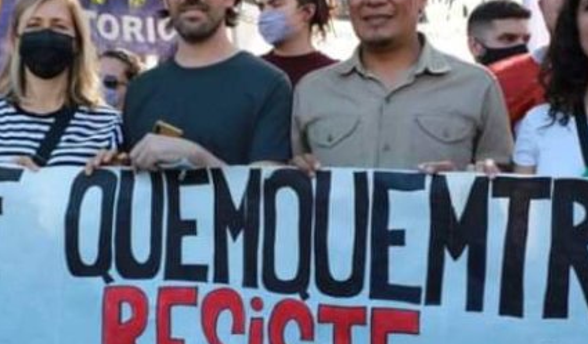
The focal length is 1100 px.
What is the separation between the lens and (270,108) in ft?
9.99

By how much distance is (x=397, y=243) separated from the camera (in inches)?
111

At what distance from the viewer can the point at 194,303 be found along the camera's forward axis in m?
2.96

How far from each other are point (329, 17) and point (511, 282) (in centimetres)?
226

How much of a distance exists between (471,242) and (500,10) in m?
2.37

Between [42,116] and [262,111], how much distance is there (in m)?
0.65

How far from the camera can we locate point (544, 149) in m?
2.80

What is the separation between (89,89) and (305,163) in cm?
75

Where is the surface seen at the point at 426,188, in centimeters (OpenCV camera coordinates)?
(34, 4, 280)

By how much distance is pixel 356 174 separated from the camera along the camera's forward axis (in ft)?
9.38

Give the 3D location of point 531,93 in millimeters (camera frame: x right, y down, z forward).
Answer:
(795, -263, 3709)

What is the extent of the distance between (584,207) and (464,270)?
33 centimetres

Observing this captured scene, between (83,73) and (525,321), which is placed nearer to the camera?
(525,321)

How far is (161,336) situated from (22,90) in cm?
84

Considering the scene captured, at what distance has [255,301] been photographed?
2913mm

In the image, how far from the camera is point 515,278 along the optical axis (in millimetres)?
2714

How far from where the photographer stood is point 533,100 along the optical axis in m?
3.68

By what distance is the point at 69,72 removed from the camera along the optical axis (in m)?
3.21

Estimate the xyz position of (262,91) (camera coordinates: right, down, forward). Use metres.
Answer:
(-0.09, -0.22, 3.04)
